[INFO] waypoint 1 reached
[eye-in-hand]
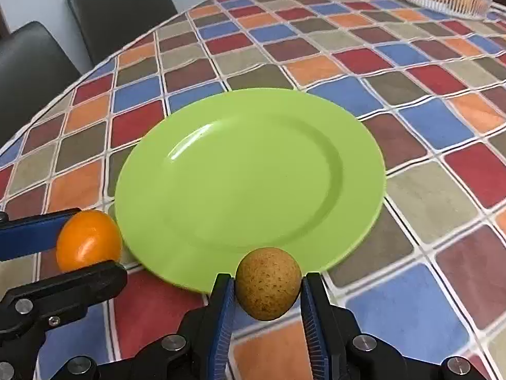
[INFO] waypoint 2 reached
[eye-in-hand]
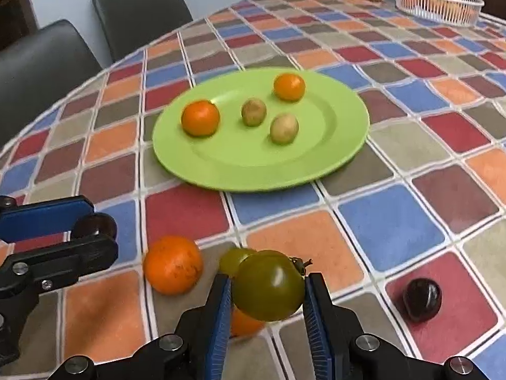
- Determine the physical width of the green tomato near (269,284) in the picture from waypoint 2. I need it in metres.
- 0.027 meters
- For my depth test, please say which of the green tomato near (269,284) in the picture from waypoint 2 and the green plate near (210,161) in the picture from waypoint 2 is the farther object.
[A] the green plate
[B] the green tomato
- [A]
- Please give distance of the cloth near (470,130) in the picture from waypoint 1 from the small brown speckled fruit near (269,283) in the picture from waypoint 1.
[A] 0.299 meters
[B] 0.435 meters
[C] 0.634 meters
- [A]
